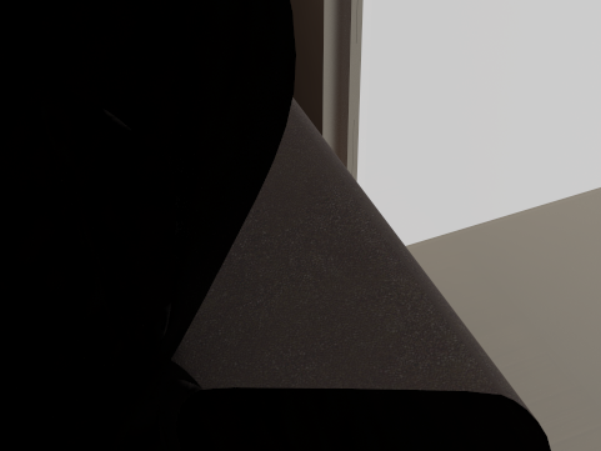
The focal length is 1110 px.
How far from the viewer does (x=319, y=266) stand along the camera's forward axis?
98 centimetres

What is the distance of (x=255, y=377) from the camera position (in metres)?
0.89

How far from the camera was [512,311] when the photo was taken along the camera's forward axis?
1401 mm

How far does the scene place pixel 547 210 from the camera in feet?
4.11

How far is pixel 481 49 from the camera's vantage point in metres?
1.29

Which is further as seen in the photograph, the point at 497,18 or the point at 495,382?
the point at 497,18

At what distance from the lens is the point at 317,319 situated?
93 cm

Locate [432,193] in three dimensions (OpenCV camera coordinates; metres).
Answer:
(0.18, -0.05, 1.53)

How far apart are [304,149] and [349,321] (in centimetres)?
25

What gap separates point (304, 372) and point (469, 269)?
64 centimetres

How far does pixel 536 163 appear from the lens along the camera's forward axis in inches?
49.1

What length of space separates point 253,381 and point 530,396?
25.1 inches

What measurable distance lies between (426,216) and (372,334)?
2.20 feet

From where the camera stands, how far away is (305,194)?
106cm

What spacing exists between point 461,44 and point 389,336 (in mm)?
535

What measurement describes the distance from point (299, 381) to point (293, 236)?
17 cm

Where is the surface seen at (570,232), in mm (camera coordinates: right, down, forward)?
(299, 8, 1220)

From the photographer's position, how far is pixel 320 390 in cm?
144

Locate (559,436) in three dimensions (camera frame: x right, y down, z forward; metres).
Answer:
(0.32, 0.26, 1.38)
